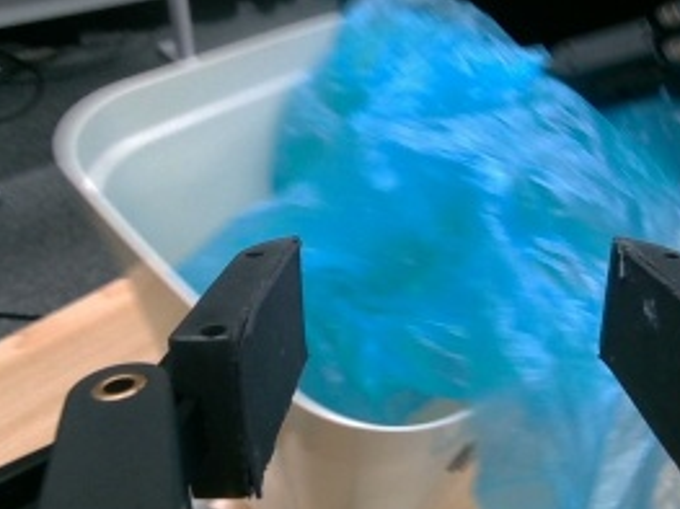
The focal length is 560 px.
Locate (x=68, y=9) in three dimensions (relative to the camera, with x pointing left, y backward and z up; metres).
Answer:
(0.780, -1.705, 0.714)

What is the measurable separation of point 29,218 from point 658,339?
1584 mm

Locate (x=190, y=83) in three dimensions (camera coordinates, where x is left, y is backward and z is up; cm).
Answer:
(5.7, -22.5, 6.7)

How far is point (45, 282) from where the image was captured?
1.311 meters

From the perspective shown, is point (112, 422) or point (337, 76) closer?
point (112, 422)

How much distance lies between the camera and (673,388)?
2.91 inches

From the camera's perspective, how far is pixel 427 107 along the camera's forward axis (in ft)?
0.698

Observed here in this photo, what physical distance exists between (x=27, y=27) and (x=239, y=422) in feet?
7.305

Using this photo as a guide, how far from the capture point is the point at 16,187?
4.984ft

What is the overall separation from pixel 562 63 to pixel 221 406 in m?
0.185

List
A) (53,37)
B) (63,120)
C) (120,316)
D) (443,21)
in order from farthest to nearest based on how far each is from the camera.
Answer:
(53,37), (63,120), (120,316), (443,21)

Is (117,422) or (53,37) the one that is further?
(53,37)

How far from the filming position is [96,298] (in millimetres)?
513

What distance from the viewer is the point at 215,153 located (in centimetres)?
24.8

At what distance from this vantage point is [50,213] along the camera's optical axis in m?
1.459

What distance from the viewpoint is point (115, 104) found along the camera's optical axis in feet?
0.676

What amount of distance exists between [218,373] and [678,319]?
0.062 meters

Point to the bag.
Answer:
[471,249]
